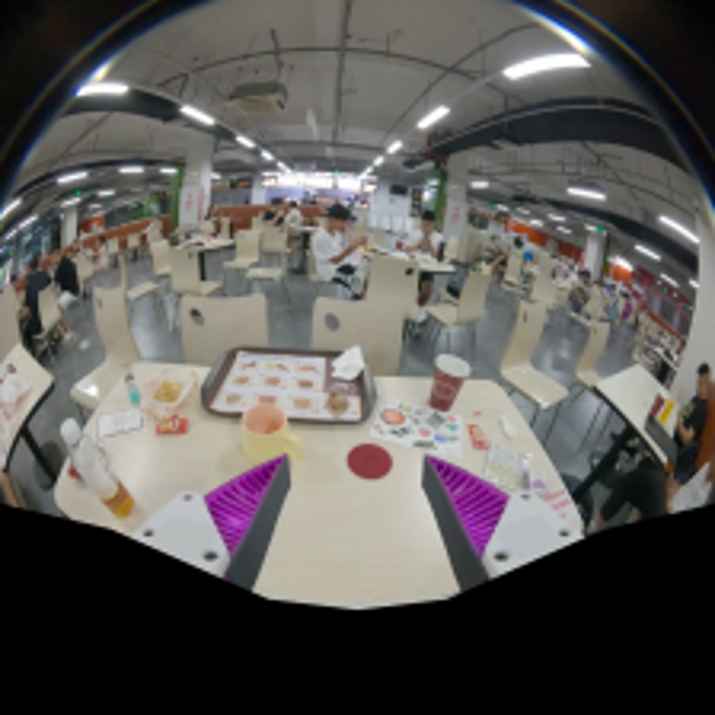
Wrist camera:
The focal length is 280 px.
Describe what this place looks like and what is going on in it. This is a large indoor dining area with many pale chairs and tables under long ceiling lights. A few people are seated around the room. In front of the camera is a table with food-related items and papers on it, and the two jaws of a gripper reach in over it.
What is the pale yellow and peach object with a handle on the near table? It is a mug.
need distance the small red round coaster located at (368, 461) to the dark red cup located at (448, 381)
I need it in m. 0.26m.
How far away from the viewer does the spot at (173, 173) sit, in m? 5.15m.
From this vantage point, how far off is the cream table located at (336, 528), in m? 0.39m.
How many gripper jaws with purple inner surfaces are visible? There are two gripper jaws with purple inner surfaces.
